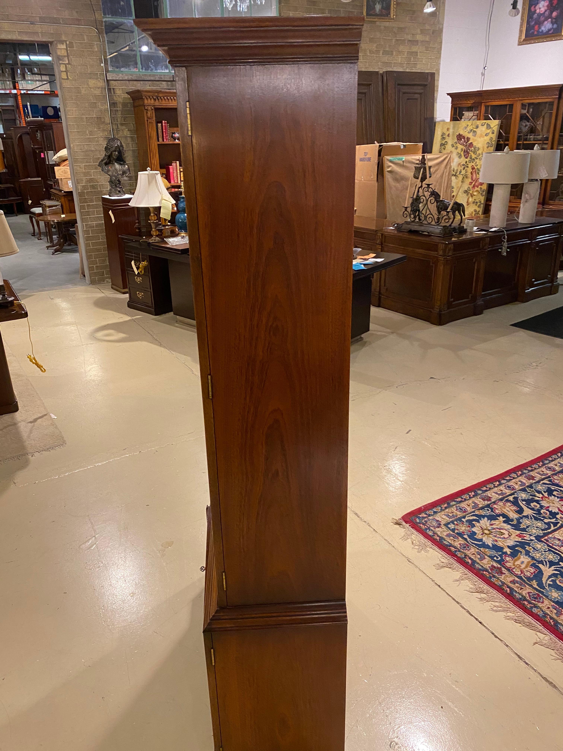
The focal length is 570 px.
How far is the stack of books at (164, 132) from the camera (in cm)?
691.8
